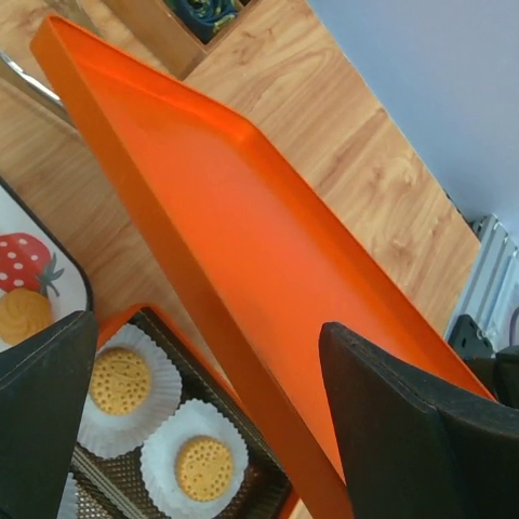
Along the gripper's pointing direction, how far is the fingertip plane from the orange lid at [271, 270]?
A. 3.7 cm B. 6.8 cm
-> B.
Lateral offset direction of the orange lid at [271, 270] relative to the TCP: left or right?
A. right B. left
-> A.
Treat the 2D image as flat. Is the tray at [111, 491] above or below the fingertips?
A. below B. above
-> A.
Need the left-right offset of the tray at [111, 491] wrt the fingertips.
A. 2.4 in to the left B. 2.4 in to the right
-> A.
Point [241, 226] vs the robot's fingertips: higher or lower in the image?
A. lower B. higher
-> B.
